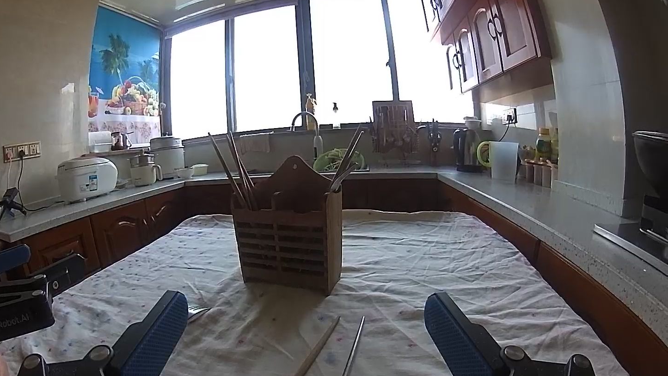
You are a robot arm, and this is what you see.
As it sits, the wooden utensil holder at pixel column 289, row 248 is eleven centimetres tall.
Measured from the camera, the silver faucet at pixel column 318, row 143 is one hundred eighty-two centimetres away.
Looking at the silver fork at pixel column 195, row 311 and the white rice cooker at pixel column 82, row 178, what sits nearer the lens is the silver fork.
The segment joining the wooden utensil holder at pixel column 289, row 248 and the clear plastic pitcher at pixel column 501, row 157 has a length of ninety-eight centimetres.
